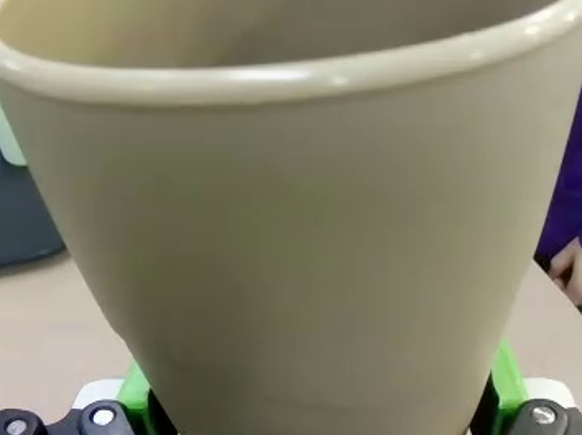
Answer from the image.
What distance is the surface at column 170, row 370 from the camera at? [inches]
Roughly 3.2 inches from the viewpoint.

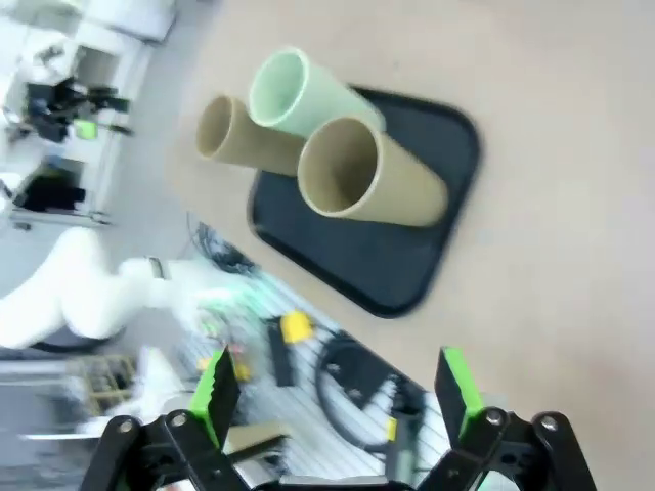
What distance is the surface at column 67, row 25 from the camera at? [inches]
Roughly 96.8 inches from the viewpoint.

